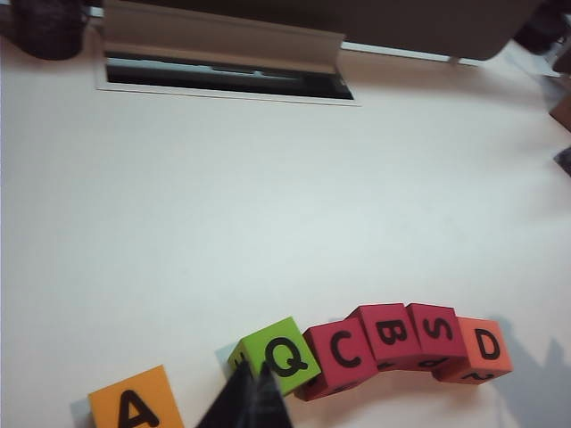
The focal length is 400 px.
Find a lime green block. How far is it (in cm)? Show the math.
Position in the image: (278, 343)
Opposite edges: (256, 332), (289, 392)
Apparent size = sqrt((289 - 256)^2 + (392 - 332)^2) = 68 px
Physical size ≈ 5.1 cm
Depth = focal length * physical size / apparent size = 400 * 5.1 / 68 = 30.0 cm
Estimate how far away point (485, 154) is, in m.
0.705
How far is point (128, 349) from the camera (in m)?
0.339
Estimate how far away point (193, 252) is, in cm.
41.0
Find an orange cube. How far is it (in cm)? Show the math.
Position in the image: (488, 361)
Opposite edges: (471, 383), (477, 319)
Apparent size = sqrt((477 - 471)^2 + (383 - 319)^2) = 64 px
Physical size ≈ 6.6 cm
Depth = focal length * physical size / apparent size = 400 * 6.6 / 64 = 41.2 cm
